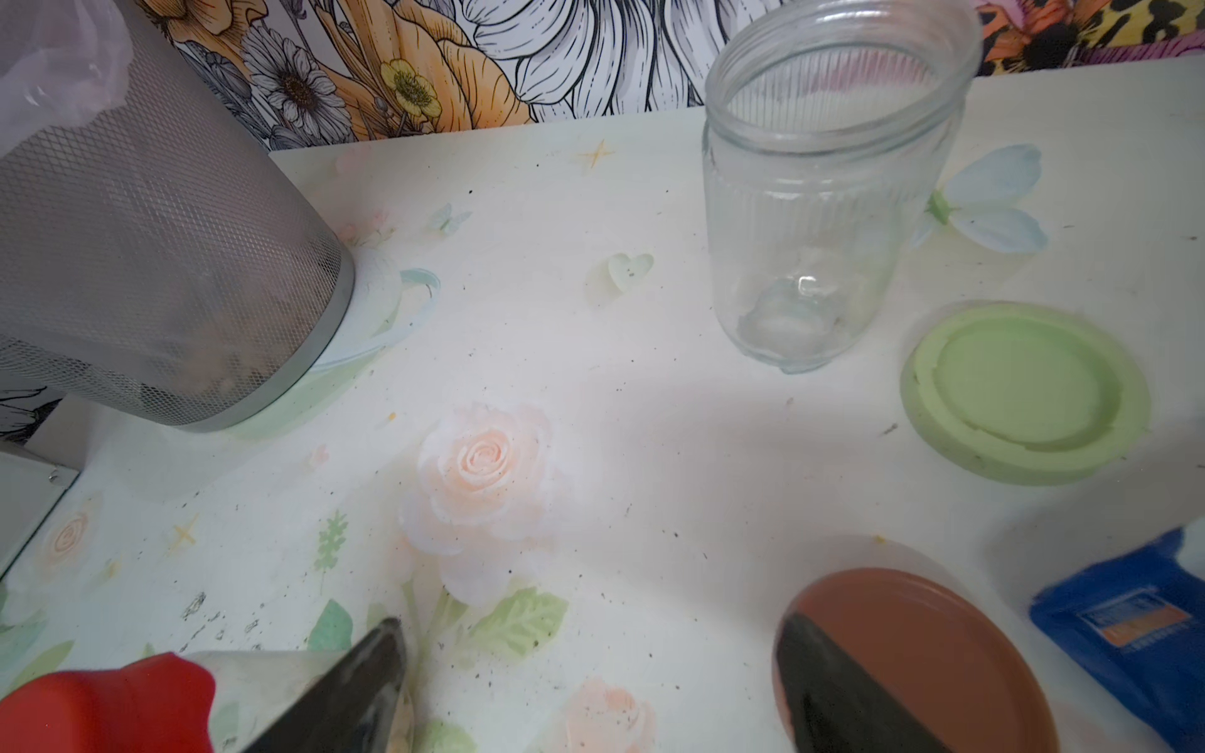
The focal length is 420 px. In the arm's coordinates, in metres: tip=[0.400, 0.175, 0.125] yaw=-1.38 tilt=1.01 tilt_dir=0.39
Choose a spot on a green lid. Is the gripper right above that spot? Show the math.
Green lid: at (1024, 391)
Going straight down, the gripper lands at: (671, 643)
Gap right in the image ≈ 0.170 m
Gap up in the image ≈ 0.095 m
Image right, in the arm's axes = (cos(yaw), sin(yaw)) = (cos(-1.38), sin(-1.38)) = (0.190, -0.982)
Image up, in the arm's axes = (-sin(yaw), cos(yaw)) = (0.982, 0.190)
Move = gap right · image right + gap up · image up = 0.170 · (0.190, -0.982) + 0.095 · (0.982, 0.190) = (0.126, -0.149) m
Target = tip + move = (0.400, 0.175) + (0.126, -0.149) = (0.526, 0.026) m
Length of the move = √(0.126² + (-0.149)²) = 0.195 m
Lined up (within 0.02 m)? 0.195 ≥ 0.02, so no
